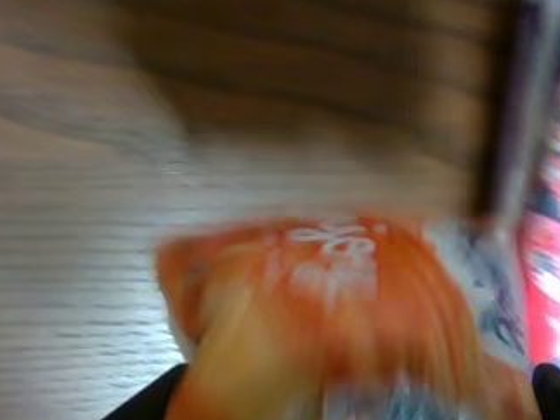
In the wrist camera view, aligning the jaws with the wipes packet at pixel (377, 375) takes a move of 0.00 meters right and 0.01 meters up.
